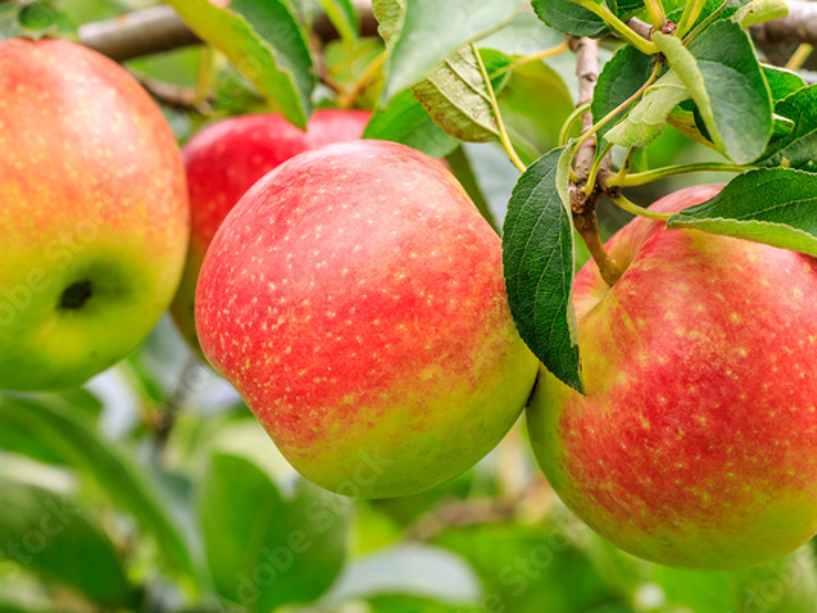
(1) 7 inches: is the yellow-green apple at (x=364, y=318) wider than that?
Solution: no
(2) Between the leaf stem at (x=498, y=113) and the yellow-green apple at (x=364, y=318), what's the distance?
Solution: 2.3 inches
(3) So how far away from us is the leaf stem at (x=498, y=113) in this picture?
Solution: 17.7 inches
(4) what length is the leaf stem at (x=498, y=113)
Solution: 1.2 inches
